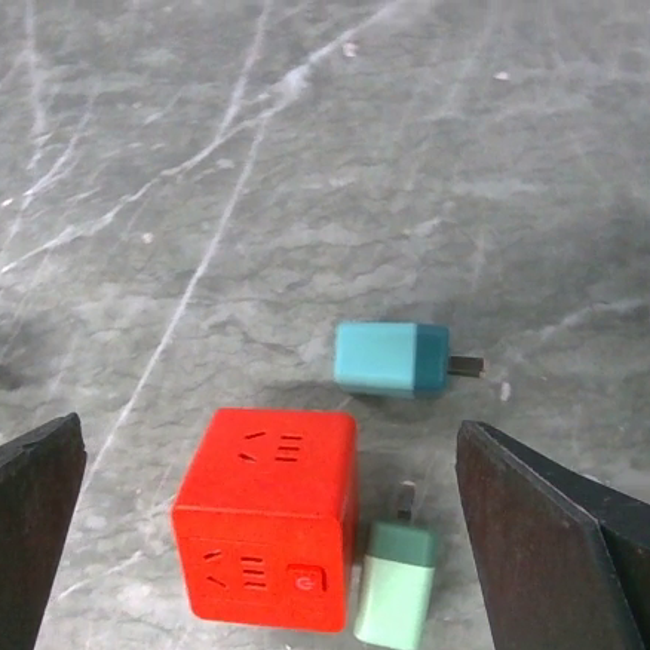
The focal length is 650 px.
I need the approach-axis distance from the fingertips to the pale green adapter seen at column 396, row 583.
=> 7 millimeters.
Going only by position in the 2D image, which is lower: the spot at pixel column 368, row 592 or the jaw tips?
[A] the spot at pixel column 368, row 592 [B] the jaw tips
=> [A]
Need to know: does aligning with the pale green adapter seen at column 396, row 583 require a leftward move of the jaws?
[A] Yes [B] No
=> [B]
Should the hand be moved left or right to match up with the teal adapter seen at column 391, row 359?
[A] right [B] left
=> [A]
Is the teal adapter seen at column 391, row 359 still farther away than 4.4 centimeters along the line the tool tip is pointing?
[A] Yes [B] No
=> [A]
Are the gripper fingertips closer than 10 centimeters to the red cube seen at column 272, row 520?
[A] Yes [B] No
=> [A]
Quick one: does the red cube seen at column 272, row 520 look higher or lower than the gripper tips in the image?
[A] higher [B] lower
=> [B]
